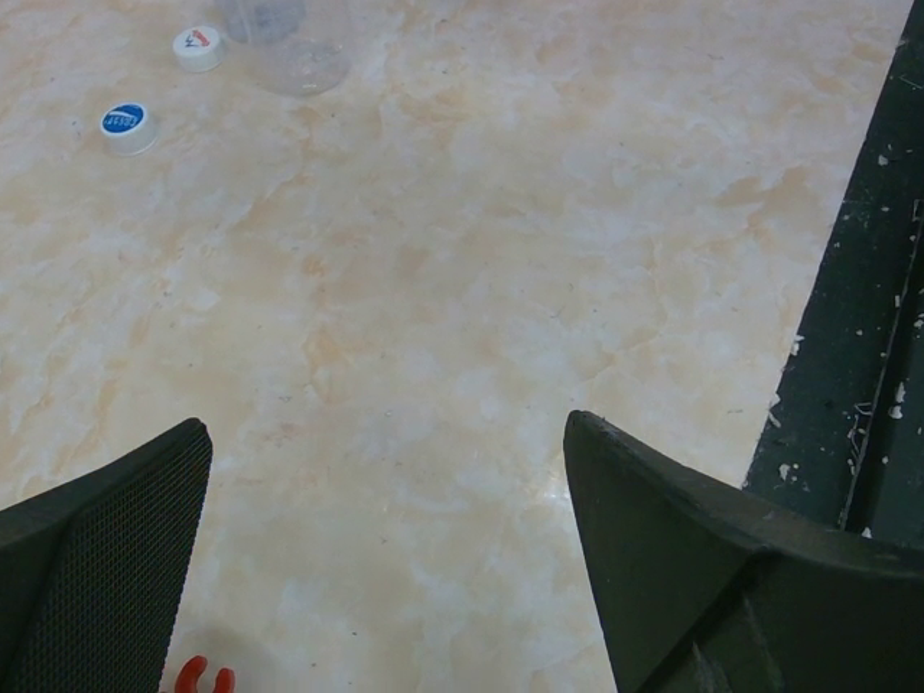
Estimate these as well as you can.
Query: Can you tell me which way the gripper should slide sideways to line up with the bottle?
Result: Left
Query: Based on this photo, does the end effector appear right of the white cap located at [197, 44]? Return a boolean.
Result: True
